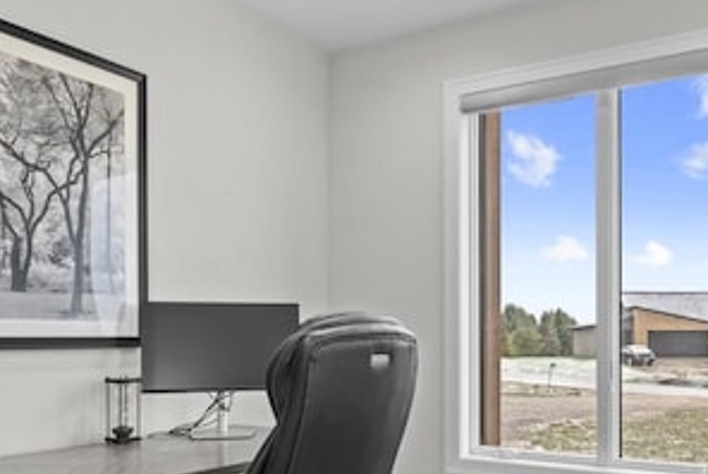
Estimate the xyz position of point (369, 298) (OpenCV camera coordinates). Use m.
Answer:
(0.09, 0.34, 4.02)

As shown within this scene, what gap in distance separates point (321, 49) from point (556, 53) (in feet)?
4.38

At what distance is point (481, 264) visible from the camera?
3.88 metres

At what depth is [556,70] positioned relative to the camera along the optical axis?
3535mm

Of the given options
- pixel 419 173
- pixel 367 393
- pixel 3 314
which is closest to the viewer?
pixel 367 393

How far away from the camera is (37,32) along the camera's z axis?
2912mm

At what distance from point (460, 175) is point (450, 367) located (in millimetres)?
965

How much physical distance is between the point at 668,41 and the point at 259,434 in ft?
7.89

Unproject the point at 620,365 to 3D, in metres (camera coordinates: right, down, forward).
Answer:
(1.24, 0.59, 3.32)

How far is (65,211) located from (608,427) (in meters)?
2.45

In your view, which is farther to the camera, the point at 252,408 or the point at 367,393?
the point at 252,408

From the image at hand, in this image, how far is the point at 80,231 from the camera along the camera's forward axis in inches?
117

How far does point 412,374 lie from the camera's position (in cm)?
198

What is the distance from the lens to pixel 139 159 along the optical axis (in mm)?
3221

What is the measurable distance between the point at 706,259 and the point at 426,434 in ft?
5.27

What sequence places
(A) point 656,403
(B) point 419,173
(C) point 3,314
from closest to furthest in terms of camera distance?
(C) point 3,314 < (A) point 656,403 < (B) point 419,173

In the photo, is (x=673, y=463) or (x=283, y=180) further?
(x=283, y=180)

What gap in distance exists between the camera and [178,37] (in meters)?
3.48

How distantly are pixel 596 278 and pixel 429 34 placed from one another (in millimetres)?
1537

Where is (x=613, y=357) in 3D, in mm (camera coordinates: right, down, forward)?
(1210, 559, 3326)

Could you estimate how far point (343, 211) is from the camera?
419 centimetres

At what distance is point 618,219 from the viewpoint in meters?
3.41
